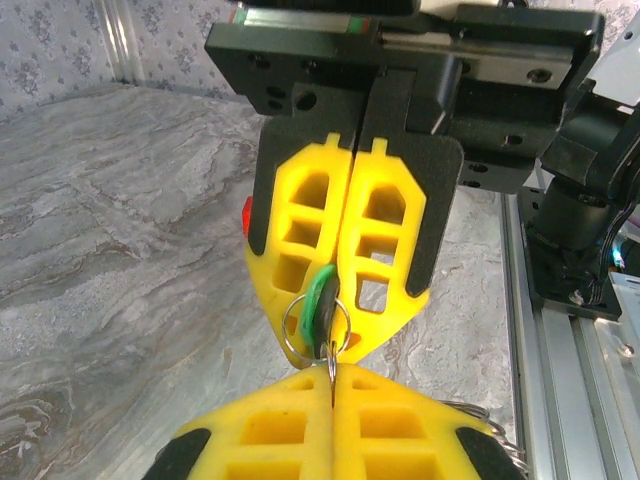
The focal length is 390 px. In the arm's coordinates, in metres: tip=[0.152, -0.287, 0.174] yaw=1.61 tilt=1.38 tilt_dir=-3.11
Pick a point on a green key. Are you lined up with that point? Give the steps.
Green key: at (320, 305)
Going straight down, the gripper lands: below the picture
Error right in the picture ~ -0.003 m
Error up in the picture ~ 0.017 m
Picture right, in the arm's axes = (cos(yaw), sin(yaw)) = (cos(1.61), sin(1.61)) = (-0.039, 0.999)
Picture up, in the arm's axes = (-sin(yaw), cos(yaw)) = (-0.999, -0.039)
Move = error right * picture right + error up * picture up = -0.003 * (-0.039, 0.999) + 0.017 * (-0.999, -0.039) = (-0.017, -0.004) m
Goal = tip + move = (0.152, -0.287) + (-0.017, -0.004) = (0.135, -0.291) m
Distance to move = sqrt((-0.017)**2 + (-0.004)**2) = 0.017 m
Lined up (within 0.02 m)? 0.017 < 0.02, so yes
